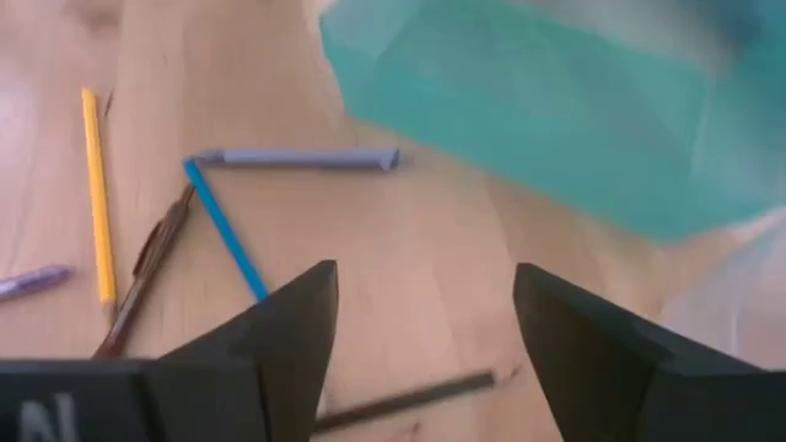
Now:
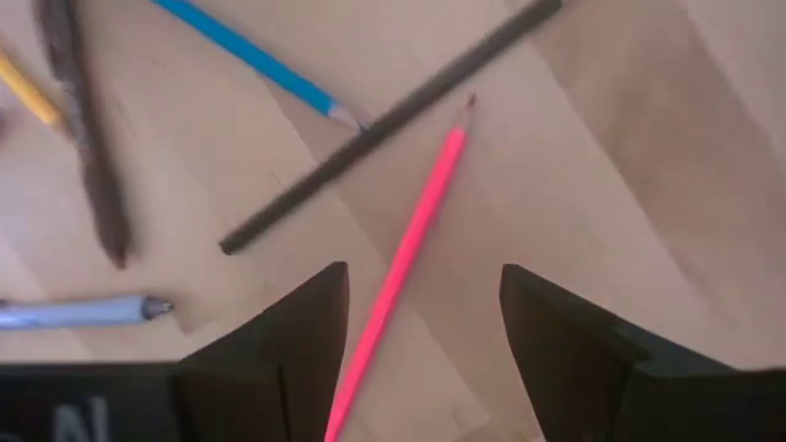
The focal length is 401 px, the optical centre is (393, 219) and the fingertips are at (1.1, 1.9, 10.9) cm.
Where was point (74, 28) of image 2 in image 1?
[169, 249]
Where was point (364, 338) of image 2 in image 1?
out of view
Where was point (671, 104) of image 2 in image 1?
out of view
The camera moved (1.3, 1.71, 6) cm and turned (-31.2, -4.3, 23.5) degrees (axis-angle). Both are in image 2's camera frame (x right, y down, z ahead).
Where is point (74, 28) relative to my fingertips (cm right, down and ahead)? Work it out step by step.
Same point in image 1: (169, 249)
Lens distortion: small
Corrected for the turn = (169, 249) rotated by (31.2, 4.3, -23.5) degrees = (182, 114)
Parallax in x = 182 - 74 = 108 px
Pixels from centre = 182 - 393 = -211 px
Depth = (focal length * move right - pixels from centre * move ahead) / parallax = (401 * 1.3 - (-211) * 6) / 108 = (521.3 - (-1266)) / 108 = 1787.3 / 108 = 16.5 cm
Right of the camera ≈ -13.3 cm
Down from the camera ≈ -8.0 cm
Offset = (right, down, depth) - fingertips = (-13.3, -8.0, 16.5) - (1.1, 1.9, 10.9) = (-14.4, -9.9, 5.6) cm
Is that point where the fingertips would close? no
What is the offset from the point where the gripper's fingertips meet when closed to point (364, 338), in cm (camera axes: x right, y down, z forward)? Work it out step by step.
Same point in image 1: out of view, so can't triangulate
Depth by eye ≈ 16.3 cm
Right of the camera = (x - centre x) * depth / focal length = (364 - 393) * 16.3 / 401 = -1.2 cm
Down from the camera = (y - centre y) * depth / focal length = (338 - 219) * 16.3 / 401 = 4.8 cm
Offset = (right, down, depth) - fingertips = (-1.2, 4.8, 16.3) - (1.1, 1.9, 10.9) = (-2.3, 2.9, 5.4) cm
Is that point where the fingertips would close? no
